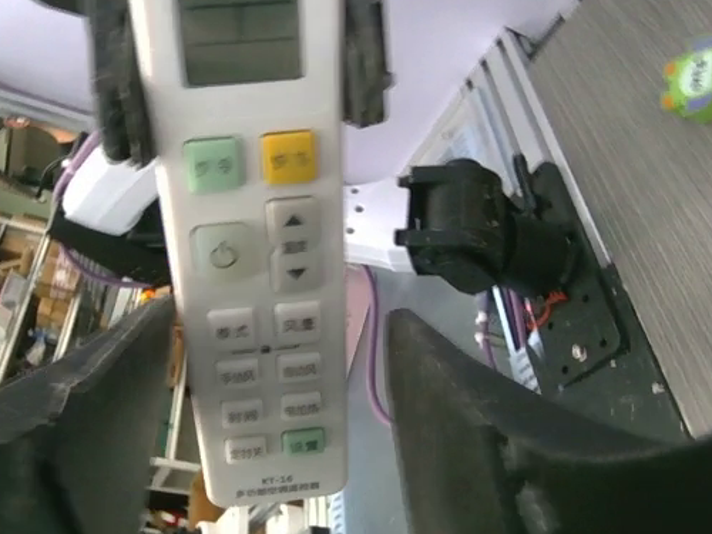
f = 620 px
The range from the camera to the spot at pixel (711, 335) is 40.2cm.
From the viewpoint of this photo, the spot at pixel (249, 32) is 10.0cm away.
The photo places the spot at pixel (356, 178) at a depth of 86.9cm.
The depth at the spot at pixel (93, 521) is 8.7cm.
